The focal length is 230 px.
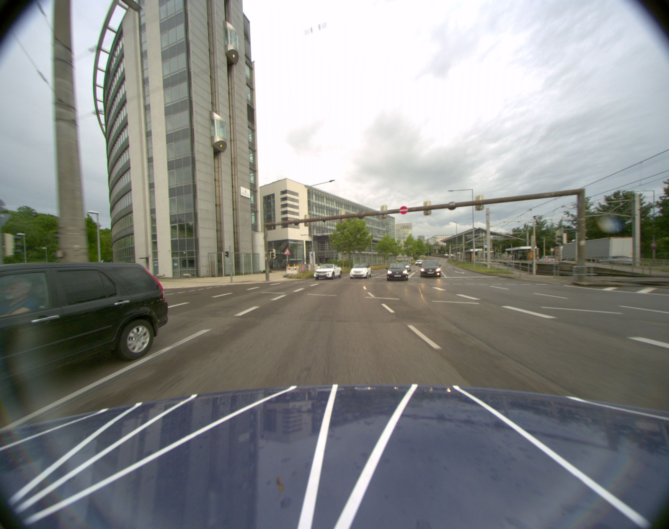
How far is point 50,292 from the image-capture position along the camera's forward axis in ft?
9.96

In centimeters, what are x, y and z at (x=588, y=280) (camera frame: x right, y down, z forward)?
(1550, 80, 1444)

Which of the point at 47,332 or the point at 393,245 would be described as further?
the point at 393,245

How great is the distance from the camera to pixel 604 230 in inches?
1685

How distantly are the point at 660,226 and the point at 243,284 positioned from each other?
2228 inches

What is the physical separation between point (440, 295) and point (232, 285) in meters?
15.6

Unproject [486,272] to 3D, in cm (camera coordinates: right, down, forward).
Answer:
(1467, 48, 2292)

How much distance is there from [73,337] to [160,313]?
1.61 meters

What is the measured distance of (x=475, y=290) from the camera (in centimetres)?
1217

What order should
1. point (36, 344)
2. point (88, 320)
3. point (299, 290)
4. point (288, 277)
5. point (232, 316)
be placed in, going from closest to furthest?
point (36, 344) → point (88, 320) → point (232, 316) → point (299, 290) → point (288, 277)

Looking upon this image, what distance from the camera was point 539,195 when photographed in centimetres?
1391

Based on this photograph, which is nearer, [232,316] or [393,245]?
[232,316]

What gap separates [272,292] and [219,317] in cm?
621

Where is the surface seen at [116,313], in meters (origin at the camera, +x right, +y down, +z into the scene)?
(-3.49, 0.74, 3.74)

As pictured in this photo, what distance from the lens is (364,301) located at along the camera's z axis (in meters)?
9.97

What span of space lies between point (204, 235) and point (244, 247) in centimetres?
702

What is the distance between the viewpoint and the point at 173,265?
3049 centimetres

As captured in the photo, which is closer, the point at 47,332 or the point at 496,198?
the point at 47,332

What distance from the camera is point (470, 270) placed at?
1095 inches

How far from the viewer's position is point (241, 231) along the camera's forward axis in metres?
34.7

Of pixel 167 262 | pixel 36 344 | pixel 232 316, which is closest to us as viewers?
pixel 36 344

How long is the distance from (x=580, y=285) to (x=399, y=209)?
419 inches

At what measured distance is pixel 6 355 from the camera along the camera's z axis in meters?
2.45
